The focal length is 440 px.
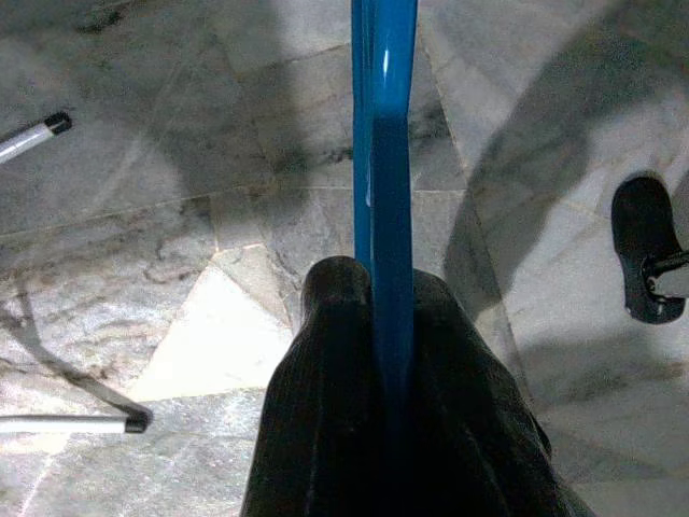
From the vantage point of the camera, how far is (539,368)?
0.63 metres

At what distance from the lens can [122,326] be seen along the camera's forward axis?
699 mm

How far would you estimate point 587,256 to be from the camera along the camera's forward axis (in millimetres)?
606

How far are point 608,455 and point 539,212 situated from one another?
363mm

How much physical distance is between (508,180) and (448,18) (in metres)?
0.24

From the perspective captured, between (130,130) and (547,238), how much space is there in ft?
2.09

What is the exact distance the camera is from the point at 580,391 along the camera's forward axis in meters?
0.62

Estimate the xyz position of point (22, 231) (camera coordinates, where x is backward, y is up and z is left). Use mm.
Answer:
(-708, 49, 533)

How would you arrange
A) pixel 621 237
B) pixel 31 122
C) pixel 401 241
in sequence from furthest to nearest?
pixel 31 122 → pixel 621 237 → pixel 401 241

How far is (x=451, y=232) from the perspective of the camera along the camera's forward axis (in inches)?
24.50

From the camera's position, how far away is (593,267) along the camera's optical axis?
606 millimetres

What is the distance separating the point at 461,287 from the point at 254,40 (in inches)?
18.38

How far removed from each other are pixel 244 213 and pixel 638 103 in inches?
22.31

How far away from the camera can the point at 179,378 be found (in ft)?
2.28

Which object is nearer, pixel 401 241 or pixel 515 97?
pixel 401 241

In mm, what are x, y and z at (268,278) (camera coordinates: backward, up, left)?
(-659, -26, 121)

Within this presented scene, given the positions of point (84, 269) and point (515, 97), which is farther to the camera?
point (84, 269)

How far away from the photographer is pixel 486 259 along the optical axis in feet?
2.04

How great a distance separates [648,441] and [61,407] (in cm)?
91.3

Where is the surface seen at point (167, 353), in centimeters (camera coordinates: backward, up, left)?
(-69.3, -14.7, 28.8)

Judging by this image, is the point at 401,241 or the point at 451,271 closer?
the point at 401,241

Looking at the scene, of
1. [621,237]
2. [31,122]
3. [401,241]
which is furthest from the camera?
[31,122]

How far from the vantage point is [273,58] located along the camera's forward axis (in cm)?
63.1
